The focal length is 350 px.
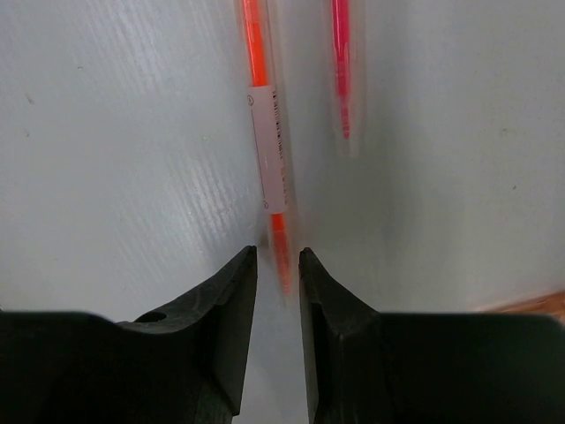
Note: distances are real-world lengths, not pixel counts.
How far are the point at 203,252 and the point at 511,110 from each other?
13.4 centimetres

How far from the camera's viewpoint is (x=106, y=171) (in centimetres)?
14.1

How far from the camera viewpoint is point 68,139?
0.14 metres

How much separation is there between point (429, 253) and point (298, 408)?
0.442 ft

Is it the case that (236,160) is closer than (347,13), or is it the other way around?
(347,13)

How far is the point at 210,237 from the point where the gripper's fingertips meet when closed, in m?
0.03

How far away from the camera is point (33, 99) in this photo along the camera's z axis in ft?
0.42

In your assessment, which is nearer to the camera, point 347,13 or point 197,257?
point 347,13

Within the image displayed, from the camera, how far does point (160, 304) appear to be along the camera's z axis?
177 mm

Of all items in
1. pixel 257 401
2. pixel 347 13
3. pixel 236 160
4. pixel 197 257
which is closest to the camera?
pixel 347 13

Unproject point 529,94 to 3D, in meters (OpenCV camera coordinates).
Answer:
(0.081, -0.039, 0.117)

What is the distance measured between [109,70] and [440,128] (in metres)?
0.12

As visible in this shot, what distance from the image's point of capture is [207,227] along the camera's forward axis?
0.15 m

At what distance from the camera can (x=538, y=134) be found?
4.84 inches

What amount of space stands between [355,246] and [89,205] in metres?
0.12

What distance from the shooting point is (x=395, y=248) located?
151mm

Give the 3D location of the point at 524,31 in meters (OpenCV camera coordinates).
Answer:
(0.074, -0.056, 0.108)

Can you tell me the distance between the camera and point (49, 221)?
0.509ft

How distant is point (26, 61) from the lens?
0.12 meters

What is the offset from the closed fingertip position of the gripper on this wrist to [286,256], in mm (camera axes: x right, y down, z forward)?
(4, 2, 7)

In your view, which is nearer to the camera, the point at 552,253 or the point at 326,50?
the point at 326,50

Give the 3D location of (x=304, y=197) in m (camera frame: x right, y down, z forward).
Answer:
(0.006, -0.005, 0.141)

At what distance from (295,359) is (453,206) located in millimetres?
118

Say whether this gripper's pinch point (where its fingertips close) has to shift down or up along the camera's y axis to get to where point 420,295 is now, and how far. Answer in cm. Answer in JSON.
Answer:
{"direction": "down", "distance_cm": 2.2}

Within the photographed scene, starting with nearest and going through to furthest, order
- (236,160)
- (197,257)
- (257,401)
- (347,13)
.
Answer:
(347,13)
(236,160)
(197,257)
(257,401)

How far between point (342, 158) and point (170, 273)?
9.8 cm

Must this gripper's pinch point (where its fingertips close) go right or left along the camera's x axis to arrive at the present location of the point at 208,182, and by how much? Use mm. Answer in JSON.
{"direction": "left", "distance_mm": 27}
